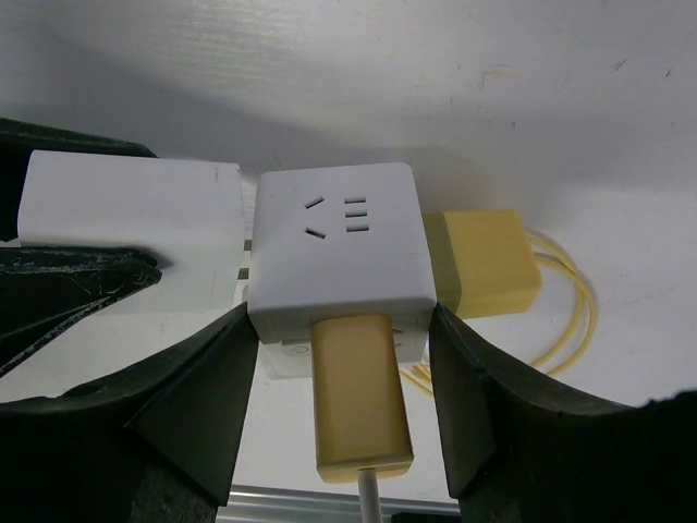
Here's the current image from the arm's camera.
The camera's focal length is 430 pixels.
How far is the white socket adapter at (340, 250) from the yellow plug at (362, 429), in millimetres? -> They're about 55 millimetres apart.
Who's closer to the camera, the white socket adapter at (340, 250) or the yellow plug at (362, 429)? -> Closer: the yellow plug
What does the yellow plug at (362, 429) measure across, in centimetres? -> Around 2.5 centimetres, I'd say.
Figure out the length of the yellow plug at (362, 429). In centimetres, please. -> I'd say 4.3 centimetres.
